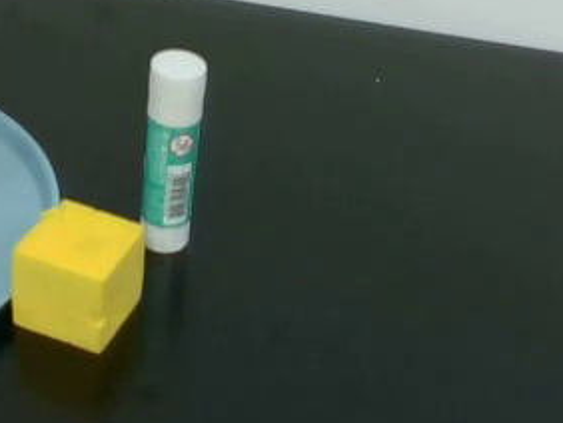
[request] I'd like to know which is nearer the camera: the spot at column 408, row 84 or the spot at column 498, row 254.
[reply] Looks like the spot at column 498, row 254.
[request] I'd like to know which is nearer the camera: the spot at column 550, row 62 or the spot at column 478, row 350.
[reply] Looks like the spot at column 478, row 350.
[request] From the camera, how far is the spot at column 480, row 126?
[reply] The depth is 50.7 cm.
[request] How far is the spot at column 550, row 62 to the spot at column 320, row 214?
[reply] About 16.9 cm, straight-line.
[request] Please tell me the depth of the spot at column 320, row 214 as seen from the camera.
[reply] The camera is 44.7 cm from the spot at column 320, row 214.
